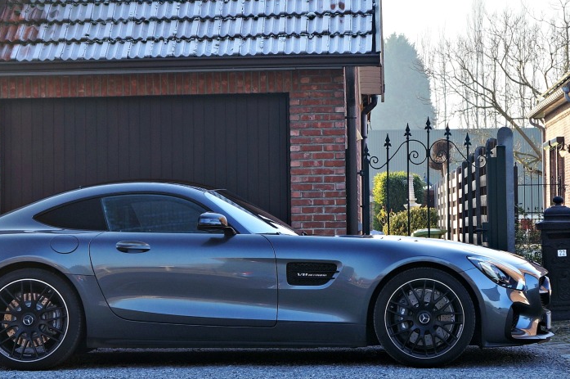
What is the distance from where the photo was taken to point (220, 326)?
27.5 ft

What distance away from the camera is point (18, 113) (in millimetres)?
11626

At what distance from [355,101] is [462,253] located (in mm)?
7728

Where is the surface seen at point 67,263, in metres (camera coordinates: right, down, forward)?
(-1.63, 0.55, 8.50)

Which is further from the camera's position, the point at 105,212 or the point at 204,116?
the point at 204,116

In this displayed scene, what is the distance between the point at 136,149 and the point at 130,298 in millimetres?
3369

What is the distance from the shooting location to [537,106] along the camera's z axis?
36076 mm

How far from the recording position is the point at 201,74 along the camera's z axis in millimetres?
11374

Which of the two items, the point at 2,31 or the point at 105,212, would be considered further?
the point at 2,31

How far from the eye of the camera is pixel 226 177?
1151 cm

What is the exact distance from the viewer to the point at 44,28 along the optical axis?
11.5 meters

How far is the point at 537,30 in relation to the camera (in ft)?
151

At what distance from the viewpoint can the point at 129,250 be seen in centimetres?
850

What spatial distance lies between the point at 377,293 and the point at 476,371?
888 millimetres

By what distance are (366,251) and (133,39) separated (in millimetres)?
4158

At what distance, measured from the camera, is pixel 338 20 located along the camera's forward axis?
11.4 meters

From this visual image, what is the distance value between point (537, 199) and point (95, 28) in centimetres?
3719

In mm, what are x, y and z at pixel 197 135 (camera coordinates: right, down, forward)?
(-890, -549, 11499)

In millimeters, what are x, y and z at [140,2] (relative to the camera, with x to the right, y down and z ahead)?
(-1516, -1951, 11768)

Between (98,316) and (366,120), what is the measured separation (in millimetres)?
20120

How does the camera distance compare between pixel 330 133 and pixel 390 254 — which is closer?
pixel 390 254
